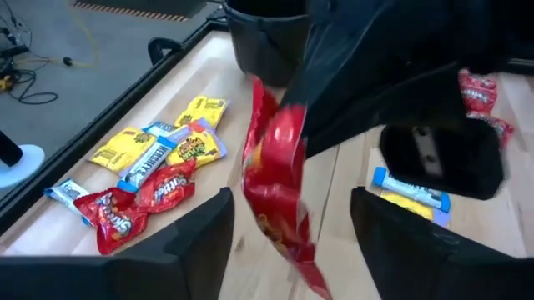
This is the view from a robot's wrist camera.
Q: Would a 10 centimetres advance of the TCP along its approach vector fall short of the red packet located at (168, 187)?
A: Yes.
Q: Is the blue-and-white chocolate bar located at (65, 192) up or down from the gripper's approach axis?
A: Go down.
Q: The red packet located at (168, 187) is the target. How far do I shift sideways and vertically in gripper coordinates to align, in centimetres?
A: It's 13.9 centimetres to the left and 10.4 centimetres down in the gripper's frame.
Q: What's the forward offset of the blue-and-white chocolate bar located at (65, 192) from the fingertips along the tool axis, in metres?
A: Approximately 0.208 metres.
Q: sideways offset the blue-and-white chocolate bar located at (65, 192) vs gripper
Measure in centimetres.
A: Approximately 27.3 centimetres to the left.
